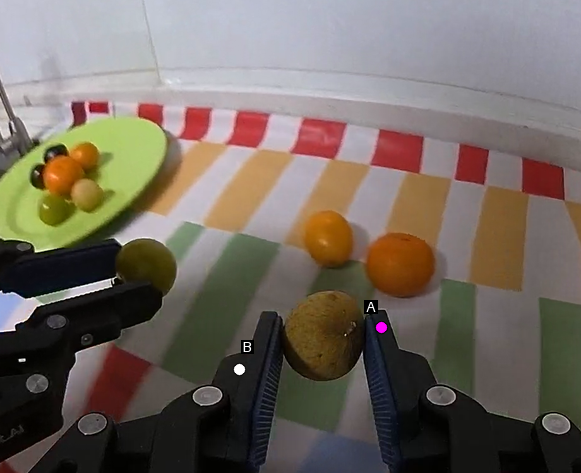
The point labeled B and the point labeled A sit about 4.3 cm from each other.
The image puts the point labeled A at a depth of 10.9 cm.
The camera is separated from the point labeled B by 9.5 cm.
